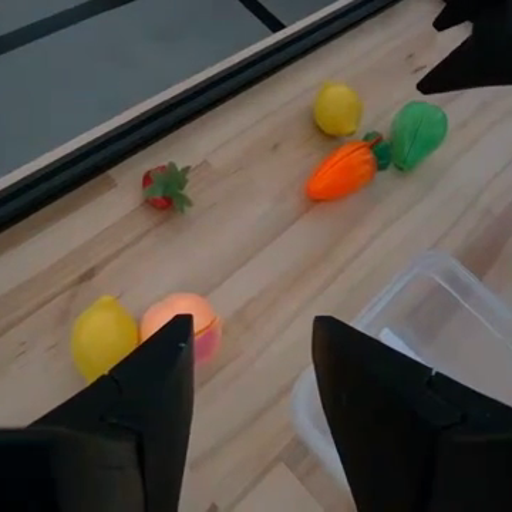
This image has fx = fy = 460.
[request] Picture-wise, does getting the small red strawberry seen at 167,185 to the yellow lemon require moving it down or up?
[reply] down
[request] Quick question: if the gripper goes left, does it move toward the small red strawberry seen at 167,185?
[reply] Yes
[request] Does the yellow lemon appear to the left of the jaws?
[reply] Yes
